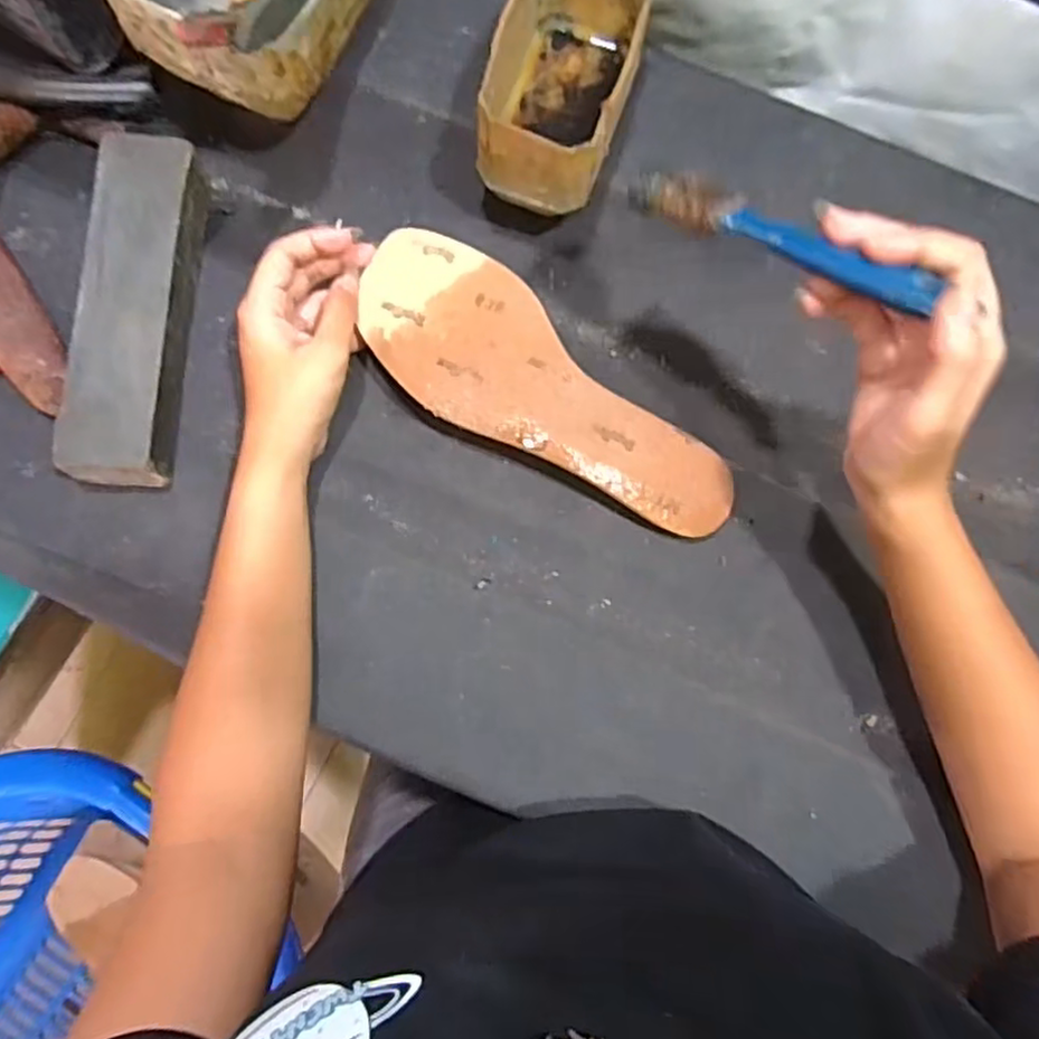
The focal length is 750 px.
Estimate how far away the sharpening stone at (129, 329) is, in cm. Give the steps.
Edges: (156, 133), (106, 487)
Actual size parallel to the image plane ≈ 19.9 cm
Size in the image = √((156 - 106)² + (487 - 133)²) = 358 px
Depth = focal length × actual size / size in the image = 750 × 19.9 / 358 = 41.7 cm
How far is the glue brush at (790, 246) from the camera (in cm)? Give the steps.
Edges: (642, 184), (938, 302)
Actual size parallel to the image plane ≈ 13.7 cm
Size in the image = √((938 - 642)² + (302 - 184)²) = 319 px
Depth = focal length × actual size / size in the image = 750 × 13.7 / 319 = 32.2 cm
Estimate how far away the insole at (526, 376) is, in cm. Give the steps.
Edges: (379, 243), (707, 537)
Actual size parallel to the image plane ≈ 24.3 cm
Size in the image = √((707 - 379)² + (537 - 243)²) = 440 px
Depth = focal length × actual size / size in the image = 750 × 24.3 / 440 = 41.4 cm
